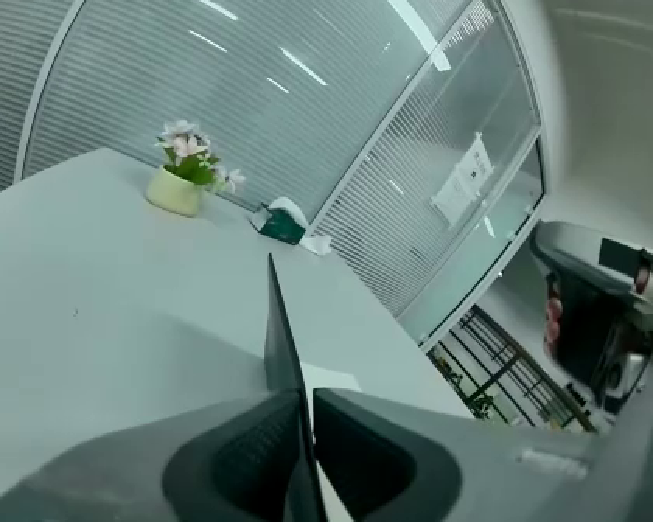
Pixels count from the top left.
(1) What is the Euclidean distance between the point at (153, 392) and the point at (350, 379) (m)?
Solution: Around 0.269 m, point to point.
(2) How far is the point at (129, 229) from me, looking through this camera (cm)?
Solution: About 29.5 cm from the camera.
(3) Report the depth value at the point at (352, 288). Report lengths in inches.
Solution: Roughly 29.3 in from the viewpoint.
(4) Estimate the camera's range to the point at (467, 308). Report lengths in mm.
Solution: Looks like 2152 mm.
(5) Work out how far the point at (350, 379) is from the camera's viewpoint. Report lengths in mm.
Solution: Estimated at 334 mm.
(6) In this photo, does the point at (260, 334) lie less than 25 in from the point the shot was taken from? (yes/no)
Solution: yes
